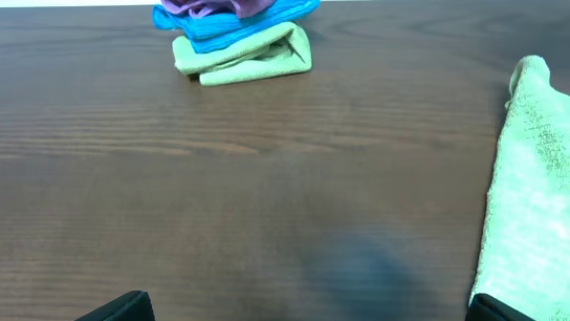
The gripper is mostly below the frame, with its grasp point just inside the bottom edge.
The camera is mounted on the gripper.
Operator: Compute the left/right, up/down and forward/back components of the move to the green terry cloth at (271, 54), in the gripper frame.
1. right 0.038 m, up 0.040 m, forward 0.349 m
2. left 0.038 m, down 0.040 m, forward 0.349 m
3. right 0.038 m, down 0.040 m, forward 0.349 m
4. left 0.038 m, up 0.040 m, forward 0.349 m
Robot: 4
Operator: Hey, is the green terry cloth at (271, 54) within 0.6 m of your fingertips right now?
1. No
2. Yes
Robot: 2
